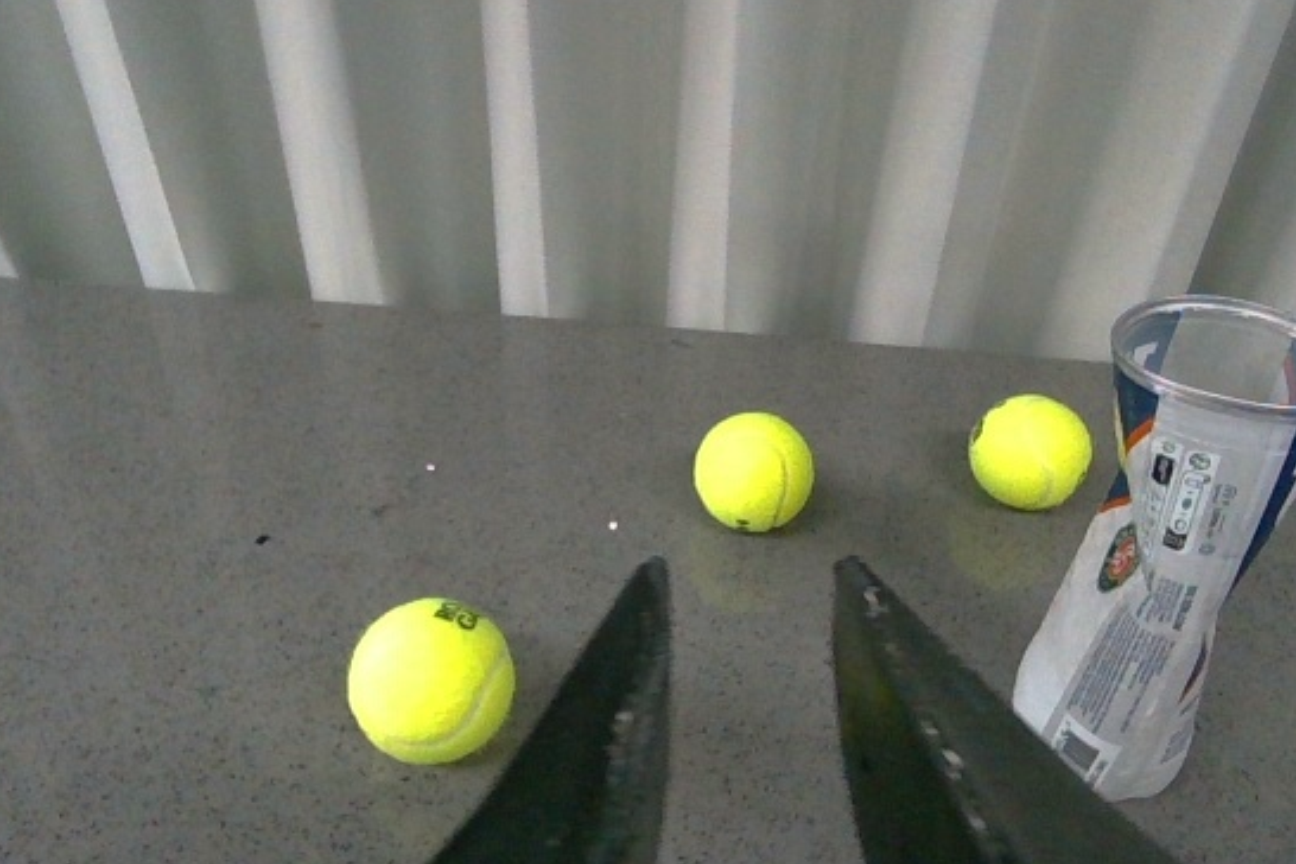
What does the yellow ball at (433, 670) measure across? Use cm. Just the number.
6.4
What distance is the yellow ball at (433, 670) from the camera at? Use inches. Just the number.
14.4
